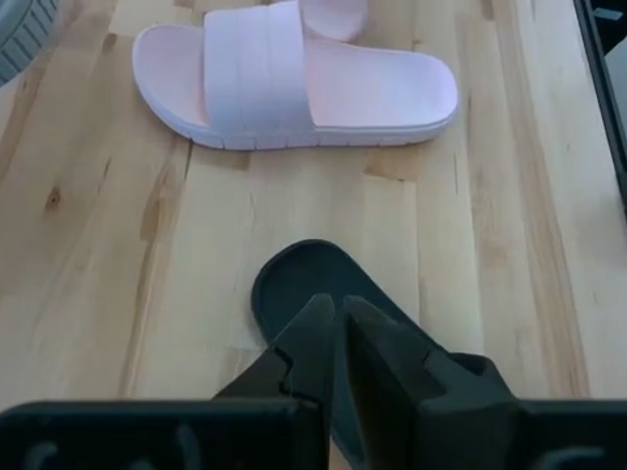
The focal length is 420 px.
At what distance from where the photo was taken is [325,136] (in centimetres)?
31.9

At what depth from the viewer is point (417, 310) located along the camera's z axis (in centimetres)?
30.0

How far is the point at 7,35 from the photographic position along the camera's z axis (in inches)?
4.92

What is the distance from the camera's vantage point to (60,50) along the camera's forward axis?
326 mm

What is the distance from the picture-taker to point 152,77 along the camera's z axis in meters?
0.30

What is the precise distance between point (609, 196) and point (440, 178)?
0.16 meters

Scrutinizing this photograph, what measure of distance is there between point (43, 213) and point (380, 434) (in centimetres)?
28.4

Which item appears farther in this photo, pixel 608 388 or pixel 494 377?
pixel 608 388

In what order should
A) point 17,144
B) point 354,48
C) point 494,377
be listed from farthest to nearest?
point 354,48, point 17,144, point 494,377

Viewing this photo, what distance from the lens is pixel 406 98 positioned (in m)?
0.33

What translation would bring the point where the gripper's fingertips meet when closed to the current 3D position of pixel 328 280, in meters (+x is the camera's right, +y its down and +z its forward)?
(0.003, 0.009, 0.160)

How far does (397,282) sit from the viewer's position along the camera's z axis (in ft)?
1.00

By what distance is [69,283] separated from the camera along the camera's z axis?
0.860 ft

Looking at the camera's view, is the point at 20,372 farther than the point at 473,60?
No

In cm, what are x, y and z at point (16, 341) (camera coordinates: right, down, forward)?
(-17.7, 6.4, 24.4)

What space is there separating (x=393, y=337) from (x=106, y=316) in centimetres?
23.3

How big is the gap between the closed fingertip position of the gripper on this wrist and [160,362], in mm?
186

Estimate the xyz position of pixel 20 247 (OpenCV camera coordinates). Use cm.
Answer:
(-18.9, 0.8, 26.4)

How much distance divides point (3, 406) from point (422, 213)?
0.30m

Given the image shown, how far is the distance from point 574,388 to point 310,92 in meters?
0.29

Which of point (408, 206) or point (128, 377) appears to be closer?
point (128, 377)

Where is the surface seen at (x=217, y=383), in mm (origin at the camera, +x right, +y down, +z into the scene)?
(-59, 91, 257)

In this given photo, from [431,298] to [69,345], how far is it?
239 millimetres

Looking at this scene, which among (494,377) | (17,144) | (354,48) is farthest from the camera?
(354,48)

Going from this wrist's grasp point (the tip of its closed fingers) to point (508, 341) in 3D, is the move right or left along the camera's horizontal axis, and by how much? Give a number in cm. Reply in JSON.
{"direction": "right", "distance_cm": 13.2}

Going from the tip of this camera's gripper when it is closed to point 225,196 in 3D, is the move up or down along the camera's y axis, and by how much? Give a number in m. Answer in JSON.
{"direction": "up", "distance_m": 0.048}

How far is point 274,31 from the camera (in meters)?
0.29
